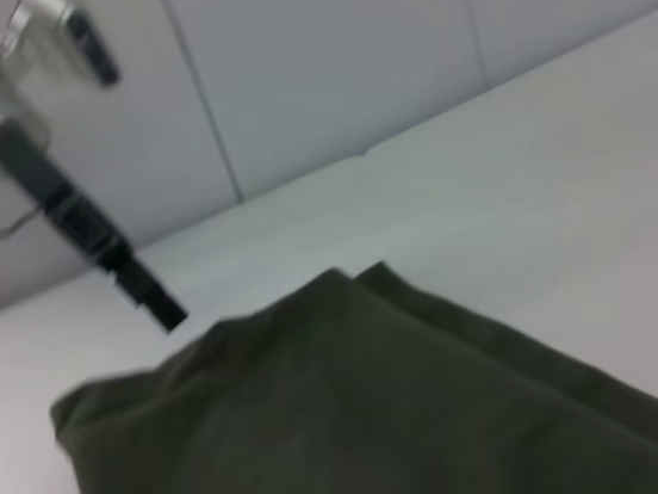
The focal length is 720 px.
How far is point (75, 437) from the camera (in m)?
0.463
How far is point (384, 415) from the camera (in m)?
0.395
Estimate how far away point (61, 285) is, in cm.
76.5
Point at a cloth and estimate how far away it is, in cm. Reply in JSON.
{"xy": [365, 386], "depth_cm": 42.4}
